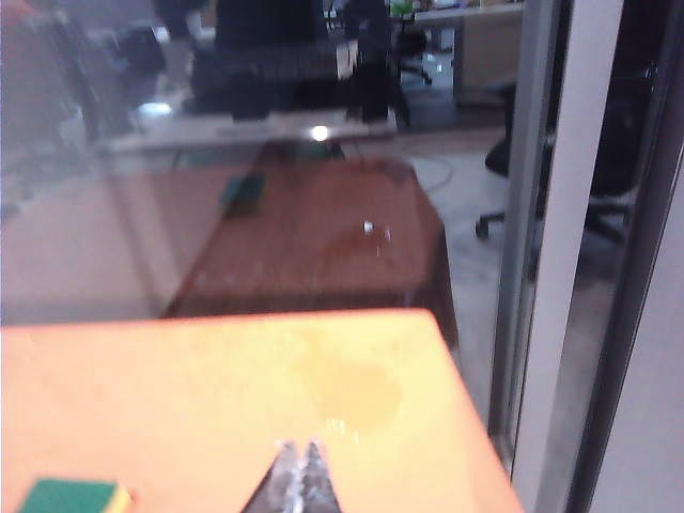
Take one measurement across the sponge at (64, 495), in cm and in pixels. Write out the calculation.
True size ≈ 7.1 cm
Opposite edges: (27, 495), (127, 495)
Size in the image = 127 − 27 = 100 px
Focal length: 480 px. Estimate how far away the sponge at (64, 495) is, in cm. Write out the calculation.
Depth = focal length × true size ÷ size in the image = 480 × 7.1 ÷ 100 = 34.1 cm
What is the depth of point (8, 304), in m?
0.64
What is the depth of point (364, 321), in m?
0.54
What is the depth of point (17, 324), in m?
0.60
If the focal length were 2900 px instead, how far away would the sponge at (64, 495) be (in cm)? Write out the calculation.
Depth = focal length × true size ÷ size in the image = 2900 × 7.1 ÷ 100 = 205.9 cm
